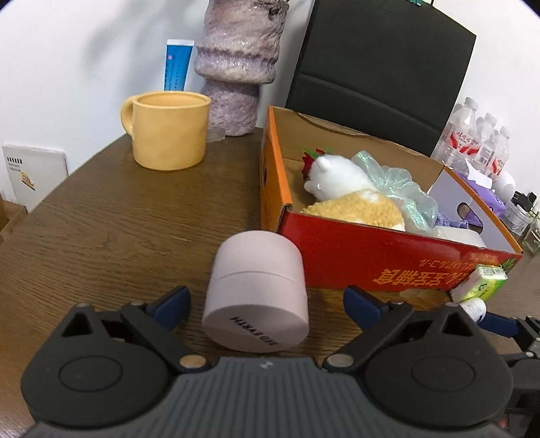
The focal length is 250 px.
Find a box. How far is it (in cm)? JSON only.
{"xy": [387, 262], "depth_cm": 16.6}
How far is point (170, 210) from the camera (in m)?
0.220
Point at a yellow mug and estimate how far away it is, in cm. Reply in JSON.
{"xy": [168, 129], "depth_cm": 23.6}
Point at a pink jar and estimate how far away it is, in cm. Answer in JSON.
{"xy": [258, 289], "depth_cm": 10.6}
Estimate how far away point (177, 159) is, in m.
0.264
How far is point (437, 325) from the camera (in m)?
0.070
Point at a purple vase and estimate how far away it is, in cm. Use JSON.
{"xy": [236, 66], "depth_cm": 29.8}
